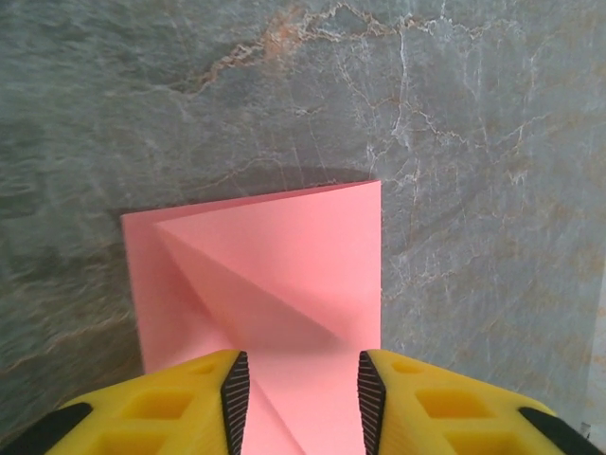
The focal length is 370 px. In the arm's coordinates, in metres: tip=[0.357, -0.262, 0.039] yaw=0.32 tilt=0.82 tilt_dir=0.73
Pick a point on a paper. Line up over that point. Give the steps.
Paper: at (270, 275)
Going straight down, the gripper lands at: (245, 335)
Offset right in the picture ≈ 0.010 m
Offset up in the picture ≈ 0.017 m
Picture right, in the arm's axes = (cos(yaw), sin(yaw)) = (cos(0.32), sin(0.32)) = (0.949, 0.315)
Picture up, in the arm's axes = (-sin(yaw), cos(yaw)) = (-0.315, 0.949)
Move = offset right · picture right + offset up · picture up = 0.010 · (0.949, 0.315) + 0.017 · (-0.315, 0.949) = (0.004, 0.019) m
Target = tip + move = (0.357, -0.262) + (0.004, 0.019) = (0.361, -0.243) m
Distance to move = √(0.004² + 0.019²) = 0.019 m
Lined up already (within 0.02 m)? 0.019 < 0.02, so yes
